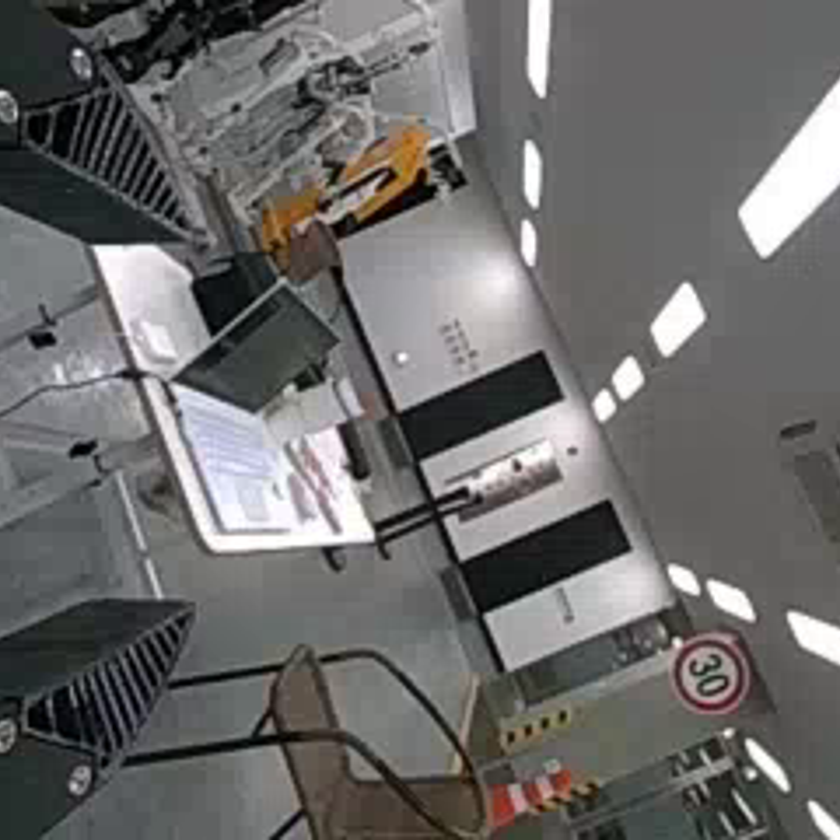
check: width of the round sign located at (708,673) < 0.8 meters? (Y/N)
Y
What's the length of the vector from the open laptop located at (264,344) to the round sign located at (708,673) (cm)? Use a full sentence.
The estimated distance from the round sign located at (708,673) to the open laptop located at (264,344) is 408.5 centimeters.
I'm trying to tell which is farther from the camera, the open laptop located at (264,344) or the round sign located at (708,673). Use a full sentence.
Looking at the open laptop located at (264,344) and the round sign located at (708,673), the one further back is the round sign.
